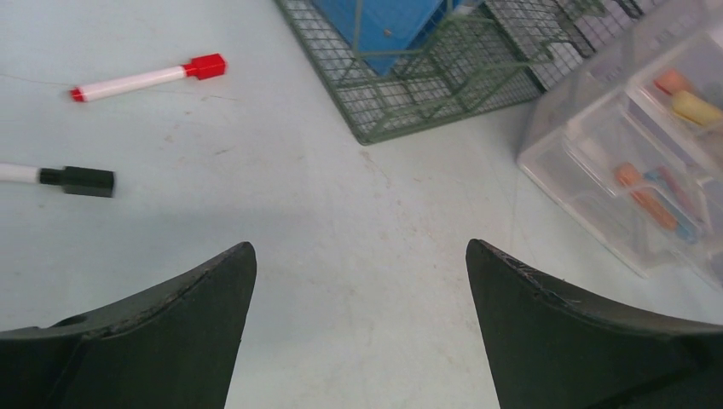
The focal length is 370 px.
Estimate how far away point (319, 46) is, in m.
0.36
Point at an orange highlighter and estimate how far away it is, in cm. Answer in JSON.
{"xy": [628, 176], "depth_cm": 37.9}
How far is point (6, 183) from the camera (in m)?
0.19
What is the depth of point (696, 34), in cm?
28.7
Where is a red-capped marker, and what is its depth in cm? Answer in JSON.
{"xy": [206, 67], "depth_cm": 27.5}
